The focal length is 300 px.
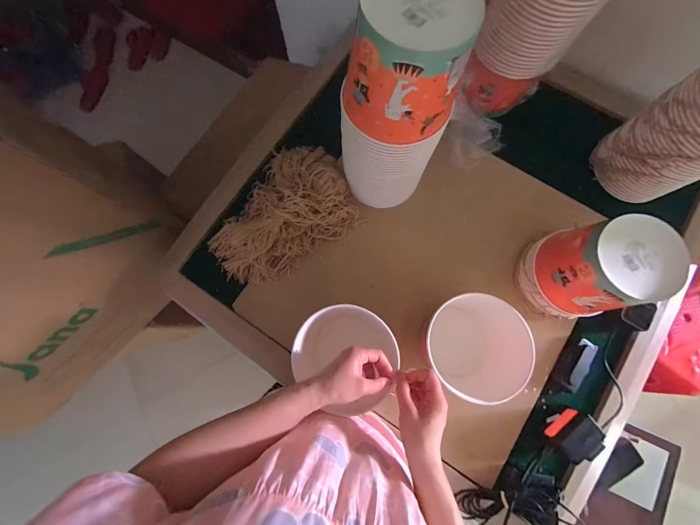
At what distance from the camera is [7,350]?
545 millimetres

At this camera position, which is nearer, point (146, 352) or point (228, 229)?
point (228, 229)

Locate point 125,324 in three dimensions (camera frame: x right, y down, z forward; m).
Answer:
(-0.590, 0.164, 0.781)

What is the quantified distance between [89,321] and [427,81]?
818 mm

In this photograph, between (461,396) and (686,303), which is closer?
(461,396)

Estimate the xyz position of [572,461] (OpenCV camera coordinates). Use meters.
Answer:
(0.370, 0.331, 0.493)

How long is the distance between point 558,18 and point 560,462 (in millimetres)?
718

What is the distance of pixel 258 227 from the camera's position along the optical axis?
1.927 ft

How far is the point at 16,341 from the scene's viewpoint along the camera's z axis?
1.801ft

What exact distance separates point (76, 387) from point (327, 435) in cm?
83.0

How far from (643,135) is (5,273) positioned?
1.08 metres

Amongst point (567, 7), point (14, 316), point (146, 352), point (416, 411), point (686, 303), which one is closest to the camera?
point (416, 411)

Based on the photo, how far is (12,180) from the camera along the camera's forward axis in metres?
0.31

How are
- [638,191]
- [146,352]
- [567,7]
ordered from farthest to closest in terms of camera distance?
[146,352] → [638,191] → [567,7]

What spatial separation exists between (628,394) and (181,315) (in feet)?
3.87

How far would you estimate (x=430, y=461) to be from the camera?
1.187ft

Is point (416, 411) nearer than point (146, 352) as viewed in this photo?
Yes

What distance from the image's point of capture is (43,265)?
47.5 cm

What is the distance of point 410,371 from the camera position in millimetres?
429

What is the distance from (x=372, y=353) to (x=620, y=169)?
63.8 centimetres

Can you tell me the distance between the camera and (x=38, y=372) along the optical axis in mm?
646

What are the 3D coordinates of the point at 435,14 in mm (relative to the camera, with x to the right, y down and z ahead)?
(90, -260, 312)

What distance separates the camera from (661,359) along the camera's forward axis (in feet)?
2.51
